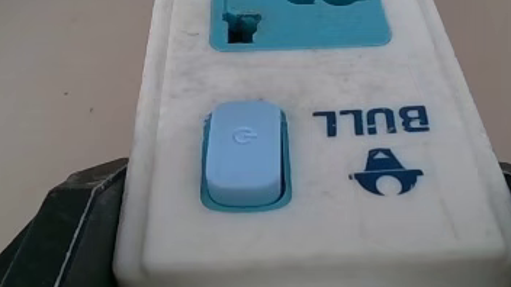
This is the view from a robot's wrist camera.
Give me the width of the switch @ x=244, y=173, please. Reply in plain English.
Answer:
The estimated width of the switch @ x=244, y=173 is 0.010 m.
